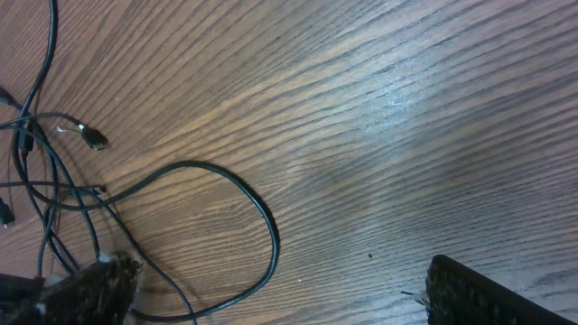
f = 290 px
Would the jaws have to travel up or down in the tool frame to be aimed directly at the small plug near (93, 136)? down
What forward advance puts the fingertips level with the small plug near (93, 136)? around 188 mm
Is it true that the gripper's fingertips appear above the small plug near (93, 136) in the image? no
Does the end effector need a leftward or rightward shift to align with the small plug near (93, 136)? left
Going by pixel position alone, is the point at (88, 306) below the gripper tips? yes
